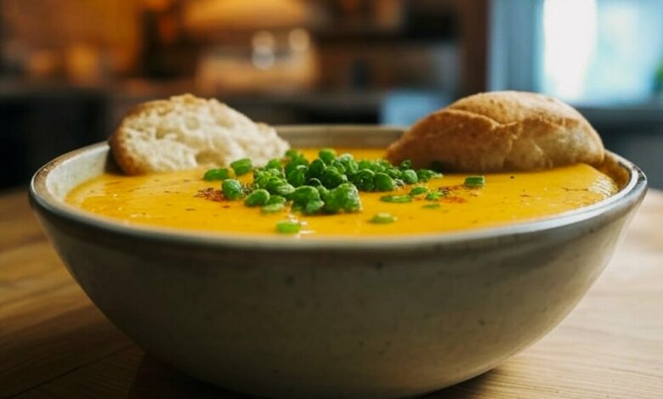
Has the bowl rim got more than 14 cm of space between it and the camera? Return JSON.
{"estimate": true}

Estimate the distance that separates the bowl rim seen at (325, 244) and the spot at (380, 248). [cm] Return JSON.
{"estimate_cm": 1.3}

How far into the scene is the spot at (542, 232), counting from the camera, in cm? Return JSON.
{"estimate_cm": 28.7}

What depth would a depth sensor at the camera report for the spot at (74, 222), in cm? Return JSON.
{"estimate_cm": 30.0}

how far away is the spot at (470, 285) from the camera in this shot
[cm] Return JSON.
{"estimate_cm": 28.6}

Guess how far the spot at (380, 248) is from the lens. [cm] Return JSON.
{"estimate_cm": 27.4}

I want to know how far the spot at (470, 285) is from the spot at (542, 232). [cm] Return JSON.
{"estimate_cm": 2.3}

